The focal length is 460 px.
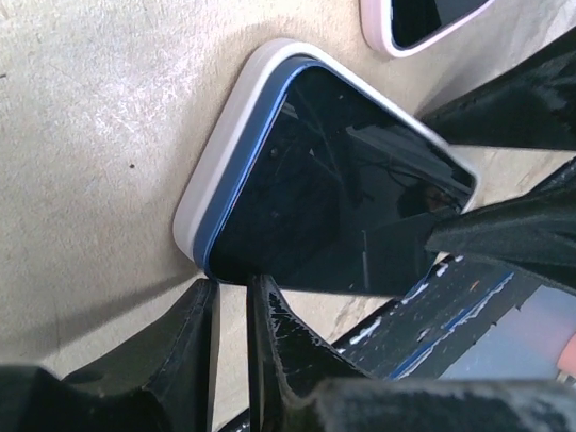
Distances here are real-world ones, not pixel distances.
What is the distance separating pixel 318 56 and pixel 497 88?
0.084 metres

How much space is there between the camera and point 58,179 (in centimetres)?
11.0

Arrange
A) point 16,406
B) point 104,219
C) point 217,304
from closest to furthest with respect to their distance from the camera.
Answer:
point 16,406 → point 104,219 → point 217,304

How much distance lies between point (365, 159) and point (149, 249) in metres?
0.080

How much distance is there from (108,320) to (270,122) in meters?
0.079

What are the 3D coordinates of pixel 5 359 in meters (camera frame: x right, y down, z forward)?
(-0.078, 0.040, 0.121)

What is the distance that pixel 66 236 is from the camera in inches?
4.66

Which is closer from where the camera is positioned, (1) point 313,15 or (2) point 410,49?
(1) point 313,15

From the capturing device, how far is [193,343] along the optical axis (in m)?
0.091

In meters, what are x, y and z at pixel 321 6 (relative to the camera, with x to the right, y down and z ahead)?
(0.010, -0.066, 0.143)

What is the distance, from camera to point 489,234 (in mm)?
161

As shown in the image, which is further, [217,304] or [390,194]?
[390,194]

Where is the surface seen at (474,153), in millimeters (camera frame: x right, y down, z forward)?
(101, -34, 256)

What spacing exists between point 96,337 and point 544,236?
149 mm

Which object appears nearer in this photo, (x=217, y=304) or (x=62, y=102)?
(x=62, y=102)

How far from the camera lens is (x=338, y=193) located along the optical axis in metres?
0.161

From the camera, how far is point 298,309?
0.206 m

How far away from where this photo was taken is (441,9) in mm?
166

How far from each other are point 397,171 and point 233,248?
7.7 centimetres

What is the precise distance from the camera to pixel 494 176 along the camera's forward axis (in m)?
0.287

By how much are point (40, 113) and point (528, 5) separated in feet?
0.753

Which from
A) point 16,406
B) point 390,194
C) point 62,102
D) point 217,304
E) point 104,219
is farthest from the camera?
point 390,194

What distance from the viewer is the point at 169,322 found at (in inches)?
3.92
